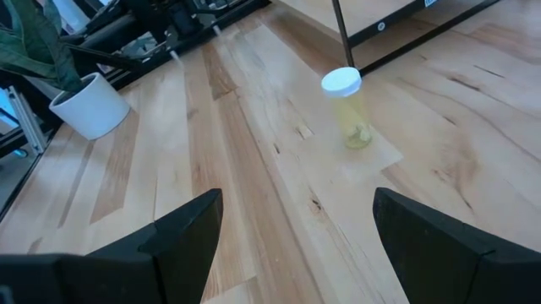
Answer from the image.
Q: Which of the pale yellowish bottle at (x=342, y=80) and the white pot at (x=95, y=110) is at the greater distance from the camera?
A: the white pot
